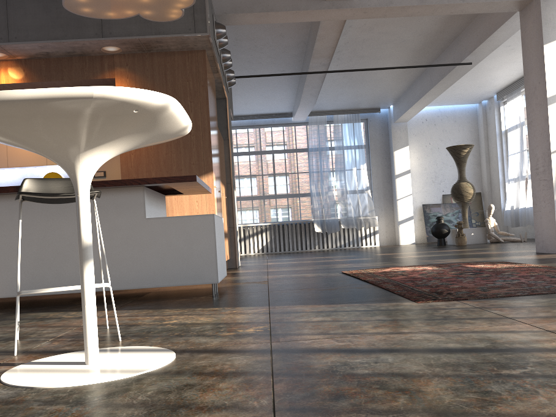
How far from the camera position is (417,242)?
15789 mm

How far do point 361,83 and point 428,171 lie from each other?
167 inches

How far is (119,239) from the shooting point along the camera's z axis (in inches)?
169

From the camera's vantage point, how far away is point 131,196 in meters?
4.30

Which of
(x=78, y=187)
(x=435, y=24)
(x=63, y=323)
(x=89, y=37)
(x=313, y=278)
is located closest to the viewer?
(x=78, y=187)

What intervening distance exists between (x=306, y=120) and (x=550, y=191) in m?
9.60

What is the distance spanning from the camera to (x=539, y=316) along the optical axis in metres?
2.44

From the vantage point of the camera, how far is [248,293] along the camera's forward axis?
14.4 ft

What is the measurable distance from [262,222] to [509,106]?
735 centimetres

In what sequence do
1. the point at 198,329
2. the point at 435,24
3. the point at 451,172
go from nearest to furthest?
the point at 198,329, the point at 435,24, the point at 451,172

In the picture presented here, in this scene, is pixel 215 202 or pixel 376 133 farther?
pixel 376 133

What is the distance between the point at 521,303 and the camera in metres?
2.88

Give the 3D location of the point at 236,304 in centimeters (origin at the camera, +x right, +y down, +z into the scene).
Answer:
(-29, 66, 372)

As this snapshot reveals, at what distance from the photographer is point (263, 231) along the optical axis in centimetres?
1536

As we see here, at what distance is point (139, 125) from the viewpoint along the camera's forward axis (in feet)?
6.38

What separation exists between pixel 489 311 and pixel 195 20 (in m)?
4.66

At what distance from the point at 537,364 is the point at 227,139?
7428 millimetres

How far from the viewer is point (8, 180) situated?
7.16 metres

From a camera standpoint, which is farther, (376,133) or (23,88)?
(376,133)

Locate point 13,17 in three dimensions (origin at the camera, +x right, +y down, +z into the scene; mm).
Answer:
(-2857, -2061, 5999)

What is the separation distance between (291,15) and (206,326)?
17.9 feet

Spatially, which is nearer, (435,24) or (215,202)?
(215,202)

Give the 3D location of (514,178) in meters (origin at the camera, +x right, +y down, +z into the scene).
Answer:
(6.13, -0.78, 13.98)
